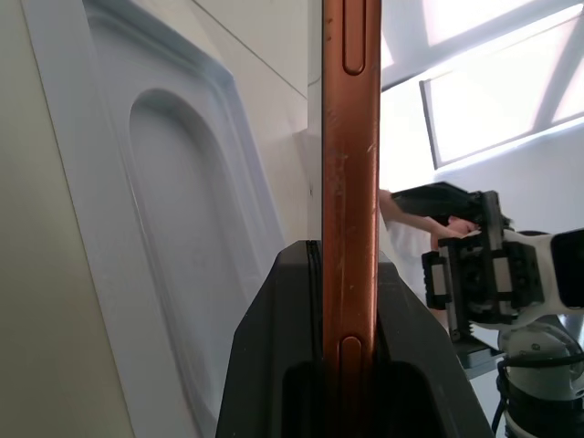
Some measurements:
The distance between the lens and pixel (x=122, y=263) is 109 mm.
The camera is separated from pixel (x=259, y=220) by 206 mm.
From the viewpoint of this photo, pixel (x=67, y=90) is 113 mm away.
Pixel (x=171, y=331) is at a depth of 121 mm.
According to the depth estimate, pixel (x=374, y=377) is 61 mm from the camera.
